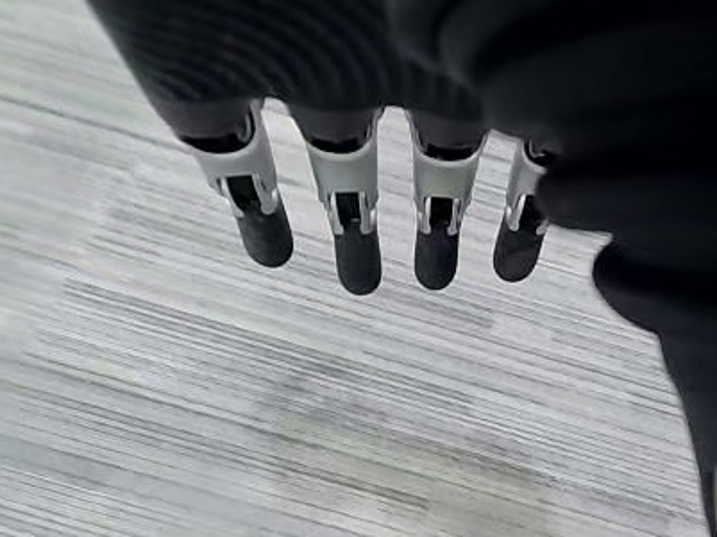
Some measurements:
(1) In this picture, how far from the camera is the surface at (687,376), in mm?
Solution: It's about 63 millimetres away.
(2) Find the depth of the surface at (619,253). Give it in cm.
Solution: Somewhere near 6.7 centimetres.
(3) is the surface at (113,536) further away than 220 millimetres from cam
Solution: Yes.
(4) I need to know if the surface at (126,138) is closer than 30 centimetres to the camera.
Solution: No.
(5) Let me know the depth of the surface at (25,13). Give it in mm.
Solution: 780 millimetres from the camera.
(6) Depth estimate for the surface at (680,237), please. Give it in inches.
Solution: Depth: 2.3 inches.
